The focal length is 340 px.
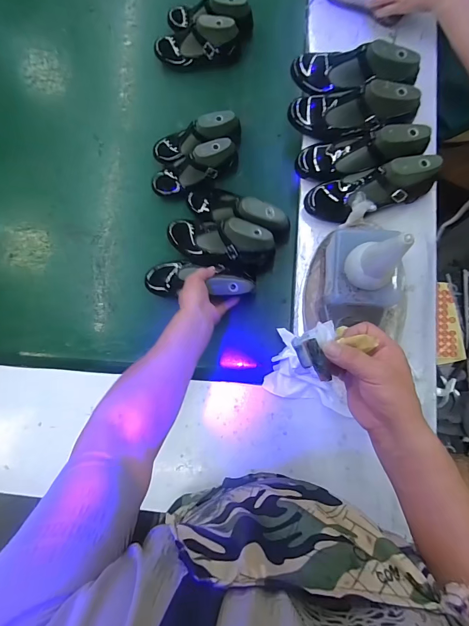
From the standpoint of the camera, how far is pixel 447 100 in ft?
2.453

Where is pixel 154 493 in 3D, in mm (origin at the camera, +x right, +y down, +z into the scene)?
(-149, 333, 631)

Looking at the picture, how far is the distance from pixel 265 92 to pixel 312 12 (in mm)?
175

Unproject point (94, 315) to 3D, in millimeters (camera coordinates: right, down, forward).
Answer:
(-304, 5, 744)

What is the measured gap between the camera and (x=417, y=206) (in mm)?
641

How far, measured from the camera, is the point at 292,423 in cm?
62.9

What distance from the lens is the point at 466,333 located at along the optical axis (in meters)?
0.716

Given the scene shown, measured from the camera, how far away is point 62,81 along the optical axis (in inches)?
32.66

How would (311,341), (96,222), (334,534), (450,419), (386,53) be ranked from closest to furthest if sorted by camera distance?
(334,534) → (311,341) → (386,53) → (450,419) → (96,222)

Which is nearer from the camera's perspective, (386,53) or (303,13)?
(386,53)

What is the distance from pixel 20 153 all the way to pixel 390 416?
38.11 inches

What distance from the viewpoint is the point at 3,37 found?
0.918 meters

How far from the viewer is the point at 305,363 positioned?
1.293 feet

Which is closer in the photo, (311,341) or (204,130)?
(311,341)

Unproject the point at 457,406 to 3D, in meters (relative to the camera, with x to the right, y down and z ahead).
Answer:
(0.453, 0.190, 0.693)

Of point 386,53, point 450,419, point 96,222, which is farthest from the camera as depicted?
point 96,222

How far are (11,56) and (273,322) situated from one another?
1.011m

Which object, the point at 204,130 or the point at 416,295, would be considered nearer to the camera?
the point at 416,295

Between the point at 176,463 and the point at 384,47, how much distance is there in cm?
82.8

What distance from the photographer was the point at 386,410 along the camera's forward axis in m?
0.347

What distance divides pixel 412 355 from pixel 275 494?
40.5cm

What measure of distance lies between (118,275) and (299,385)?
45.7 centimetres

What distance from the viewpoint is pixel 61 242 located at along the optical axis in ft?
2.545
